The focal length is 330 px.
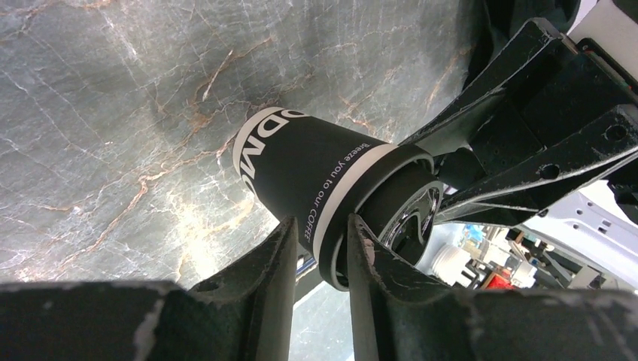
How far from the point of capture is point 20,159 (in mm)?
141

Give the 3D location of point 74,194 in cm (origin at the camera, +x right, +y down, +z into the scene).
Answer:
(-12.6, 0.6, 16.3)

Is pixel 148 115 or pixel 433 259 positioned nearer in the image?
pixel 148 115

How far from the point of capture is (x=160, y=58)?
0.530 ft

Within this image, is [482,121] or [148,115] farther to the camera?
[482,121]

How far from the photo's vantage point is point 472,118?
218 mm

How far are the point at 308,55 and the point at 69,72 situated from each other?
140 millimetres

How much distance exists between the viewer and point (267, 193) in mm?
191

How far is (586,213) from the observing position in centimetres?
38.3

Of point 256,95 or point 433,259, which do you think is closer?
point 256,95

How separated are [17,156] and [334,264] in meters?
0.147

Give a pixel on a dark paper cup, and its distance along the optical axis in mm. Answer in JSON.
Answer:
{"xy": [301, 165], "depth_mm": 174}

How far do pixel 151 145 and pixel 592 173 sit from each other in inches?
9.46

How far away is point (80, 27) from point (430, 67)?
321mm

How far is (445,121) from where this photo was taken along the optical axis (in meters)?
0.214

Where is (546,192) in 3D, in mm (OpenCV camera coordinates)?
(136, 6, 197)

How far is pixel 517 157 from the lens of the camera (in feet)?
0.718

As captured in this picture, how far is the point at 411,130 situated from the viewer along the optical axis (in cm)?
40.2
